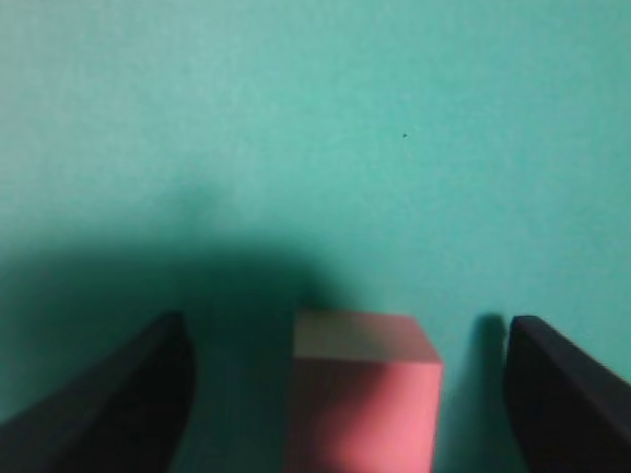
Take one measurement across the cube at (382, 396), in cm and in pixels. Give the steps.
True span ≈ 3.0 cm
Endpoints: (291, 390), (439, 400)
Span in pixels = √((439 - 291)² + (400 - 390)²) = 148 px
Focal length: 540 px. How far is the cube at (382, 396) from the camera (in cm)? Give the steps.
Depth = focal length · true span / span in pixels = 540 · 3.0 / 148 = 10.9 cm
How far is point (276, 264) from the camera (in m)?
0.130
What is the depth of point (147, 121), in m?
0.125
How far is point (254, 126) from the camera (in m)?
0.127
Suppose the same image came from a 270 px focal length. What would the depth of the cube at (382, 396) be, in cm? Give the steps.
Depth = focal length · true span / span in pixels = 270 · 3.0 / 148 = 5.5 cm
